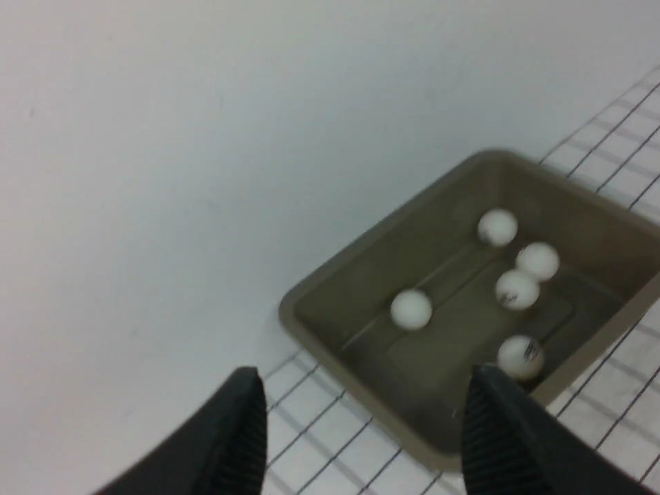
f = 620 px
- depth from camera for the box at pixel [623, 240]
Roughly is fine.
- Its depth is about 22 in.
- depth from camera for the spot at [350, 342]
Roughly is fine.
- Its depth is about 24 in.
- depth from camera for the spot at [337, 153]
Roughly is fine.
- Its depth is about 20 in.
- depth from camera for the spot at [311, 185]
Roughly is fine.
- Its depth is about 20 in.
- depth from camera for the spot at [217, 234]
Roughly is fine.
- Its depth is about 18 in.
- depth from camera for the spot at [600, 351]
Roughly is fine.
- Its depth is about 19 in.
